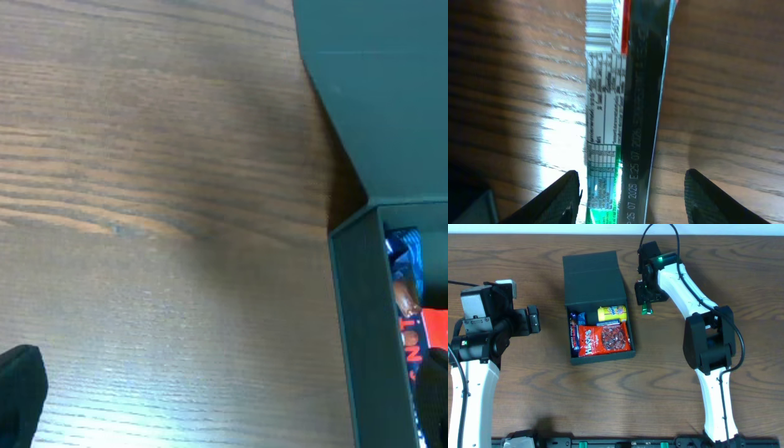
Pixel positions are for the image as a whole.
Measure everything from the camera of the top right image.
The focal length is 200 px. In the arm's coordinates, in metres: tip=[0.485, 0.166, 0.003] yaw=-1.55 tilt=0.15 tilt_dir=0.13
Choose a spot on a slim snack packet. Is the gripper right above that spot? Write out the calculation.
Slim snack packet: at (609, 106)
Where the gripper would land: (628, 185)
Error right in the image: about -0.006 m
Error up in the image: about 0.041 m
Image right, in the arm's axes = (cos(yaw), sin(yaw)) = (cos(-1.55), sin(-1.55)) = (0.021, -1.000)
Image up, in the arm's axes = (-sin(yaw), cos(yaw)) = (1.000, 0.021)
Move = error right * image right + error up * image up = -0.006 * (0.021, -1.000) + 0.041 * (1.000, 0.021) = (0.041, 0.007) m
Target = tip + move = (0.485, 0.166) + (0.041, 0.007) = (0.526, 0.173) m
Length of the move = sqrt(0.041^2 + 0.007^2) = 0.042 m
Lined up (within 0.02 m)? 0.042 >= 0.02, so no
